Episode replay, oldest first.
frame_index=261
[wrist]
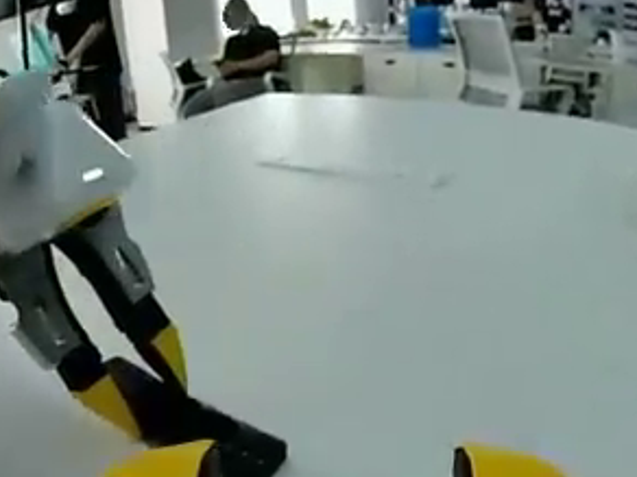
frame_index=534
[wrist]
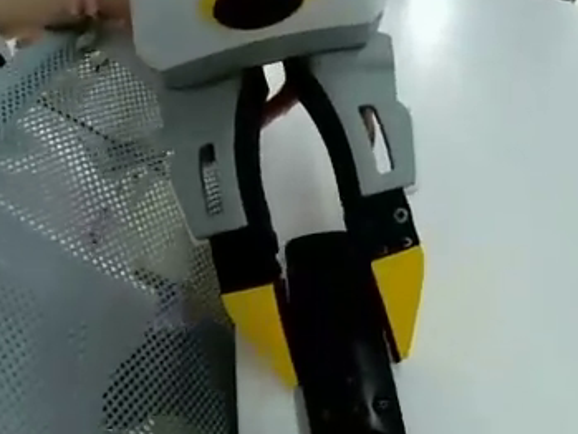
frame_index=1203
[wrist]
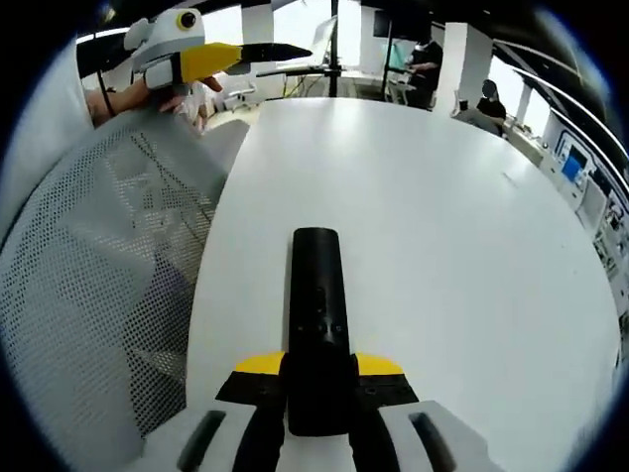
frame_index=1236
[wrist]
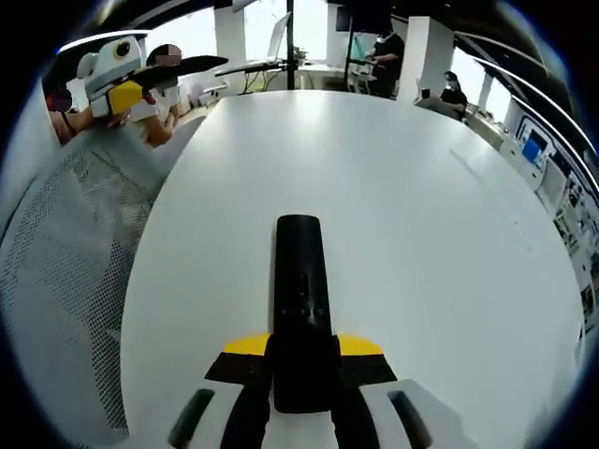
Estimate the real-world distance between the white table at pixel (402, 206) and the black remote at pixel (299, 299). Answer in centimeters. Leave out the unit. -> 16.8
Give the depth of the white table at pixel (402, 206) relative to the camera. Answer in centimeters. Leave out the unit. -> 20.6
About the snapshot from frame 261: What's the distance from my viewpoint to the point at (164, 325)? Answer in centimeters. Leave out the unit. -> 27.2
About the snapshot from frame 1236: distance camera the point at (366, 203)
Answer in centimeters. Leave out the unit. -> 20.6
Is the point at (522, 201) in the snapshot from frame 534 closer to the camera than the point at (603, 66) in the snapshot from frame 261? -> yep
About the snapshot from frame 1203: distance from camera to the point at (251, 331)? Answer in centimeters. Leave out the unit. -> 13.1
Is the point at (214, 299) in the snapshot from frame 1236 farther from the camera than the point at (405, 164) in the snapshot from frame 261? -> nope
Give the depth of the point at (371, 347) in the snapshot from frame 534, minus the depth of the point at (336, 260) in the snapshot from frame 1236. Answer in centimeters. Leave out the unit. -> -2.9
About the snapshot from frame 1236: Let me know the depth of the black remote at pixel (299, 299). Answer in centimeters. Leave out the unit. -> 11.5
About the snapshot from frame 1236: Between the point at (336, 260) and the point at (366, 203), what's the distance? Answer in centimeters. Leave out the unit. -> 8.3
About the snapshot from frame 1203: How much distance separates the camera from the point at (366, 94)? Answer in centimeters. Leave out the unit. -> 184.7
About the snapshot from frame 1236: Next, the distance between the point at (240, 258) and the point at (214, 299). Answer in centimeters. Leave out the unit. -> 4.2
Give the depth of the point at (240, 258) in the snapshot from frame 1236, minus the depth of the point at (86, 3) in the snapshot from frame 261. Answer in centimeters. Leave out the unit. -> -171.6
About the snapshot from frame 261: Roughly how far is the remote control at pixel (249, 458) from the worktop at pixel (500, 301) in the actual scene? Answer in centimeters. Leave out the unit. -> 23.2
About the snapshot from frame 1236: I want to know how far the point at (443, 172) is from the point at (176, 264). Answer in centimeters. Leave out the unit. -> 40.5
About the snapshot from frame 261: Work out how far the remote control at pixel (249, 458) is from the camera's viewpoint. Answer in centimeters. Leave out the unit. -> 22.4
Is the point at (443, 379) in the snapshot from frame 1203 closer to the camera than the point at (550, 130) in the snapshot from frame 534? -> yep
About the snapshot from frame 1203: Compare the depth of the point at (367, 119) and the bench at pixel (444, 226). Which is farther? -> point at (367, 119)
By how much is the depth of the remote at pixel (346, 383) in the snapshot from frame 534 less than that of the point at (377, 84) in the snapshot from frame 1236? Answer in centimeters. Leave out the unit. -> 145.2
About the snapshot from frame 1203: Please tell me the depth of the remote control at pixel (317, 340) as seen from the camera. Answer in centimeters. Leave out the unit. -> 10.3
